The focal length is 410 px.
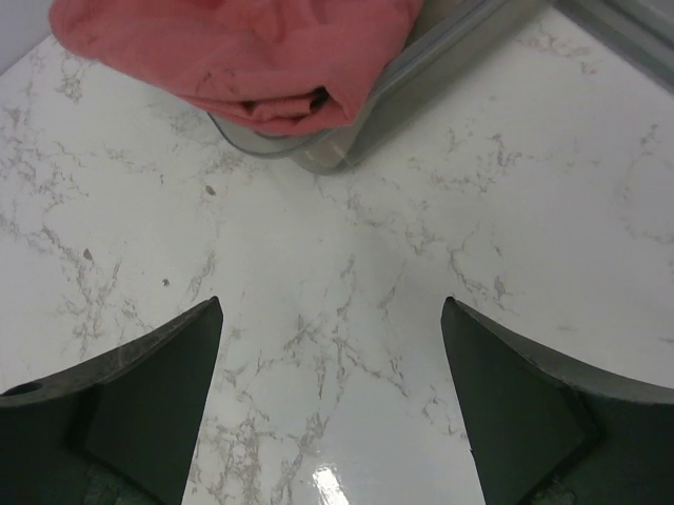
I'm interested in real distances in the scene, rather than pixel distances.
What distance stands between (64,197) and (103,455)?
0.391m

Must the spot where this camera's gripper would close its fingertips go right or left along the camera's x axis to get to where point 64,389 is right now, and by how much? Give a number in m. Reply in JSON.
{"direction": "left", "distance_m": 0.047}

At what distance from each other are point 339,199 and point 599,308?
0.170 metres

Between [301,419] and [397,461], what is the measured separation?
6.2 cm

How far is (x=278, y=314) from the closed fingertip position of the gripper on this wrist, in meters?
0.136

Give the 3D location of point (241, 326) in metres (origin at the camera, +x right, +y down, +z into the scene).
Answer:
(-0.065, 0.051, 0.285)

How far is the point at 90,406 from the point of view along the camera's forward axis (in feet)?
0.234

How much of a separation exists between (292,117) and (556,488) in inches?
7.34

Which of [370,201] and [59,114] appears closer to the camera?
[370,201]

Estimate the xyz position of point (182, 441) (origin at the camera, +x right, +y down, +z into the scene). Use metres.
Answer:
(-0.042, 0.052, 0.113)

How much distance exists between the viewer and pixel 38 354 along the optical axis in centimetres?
34.0

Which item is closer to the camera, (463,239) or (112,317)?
(463,239)

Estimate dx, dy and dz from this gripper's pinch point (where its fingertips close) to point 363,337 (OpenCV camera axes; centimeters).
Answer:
(2.0, 3.1, 10.6)

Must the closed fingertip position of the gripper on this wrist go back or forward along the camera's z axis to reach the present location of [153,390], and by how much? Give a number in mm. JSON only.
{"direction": "back", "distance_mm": 54}

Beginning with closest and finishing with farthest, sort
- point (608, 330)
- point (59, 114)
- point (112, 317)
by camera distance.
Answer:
point (608, 330)
point (112, 317)
point (59, 114)

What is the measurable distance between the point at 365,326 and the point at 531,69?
202 mm

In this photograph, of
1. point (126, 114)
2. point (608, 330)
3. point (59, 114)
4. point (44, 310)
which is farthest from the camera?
point (59, 114)

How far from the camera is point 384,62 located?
205mm

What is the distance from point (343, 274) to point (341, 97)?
0.122 meters

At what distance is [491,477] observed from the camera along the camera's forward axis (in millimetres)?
105

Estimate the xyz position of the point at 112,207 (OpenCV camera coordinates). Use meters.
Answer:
(-0.198, -0.041, 0.363)

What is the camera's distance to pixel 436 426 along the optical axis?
0.226 m

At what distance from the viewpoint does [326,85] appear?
18.0 cm

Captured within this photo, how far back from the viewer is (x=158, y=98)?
387mm

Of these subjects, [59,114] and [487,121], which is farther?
[59,114]

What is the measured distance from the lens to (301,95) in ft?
0.644

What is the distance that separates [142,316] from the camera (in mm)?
316
